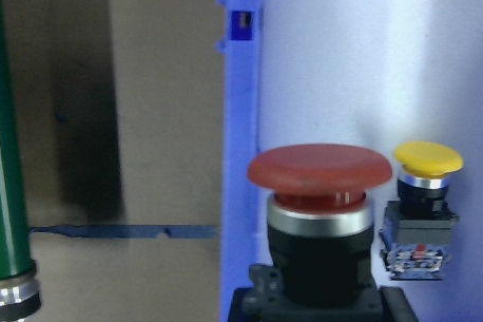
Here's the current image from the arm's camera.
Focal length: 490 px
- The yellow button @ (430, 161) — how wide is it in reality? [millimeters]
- 36 millimeters
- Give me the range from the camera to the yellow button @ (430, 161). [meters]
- 0.273 meters
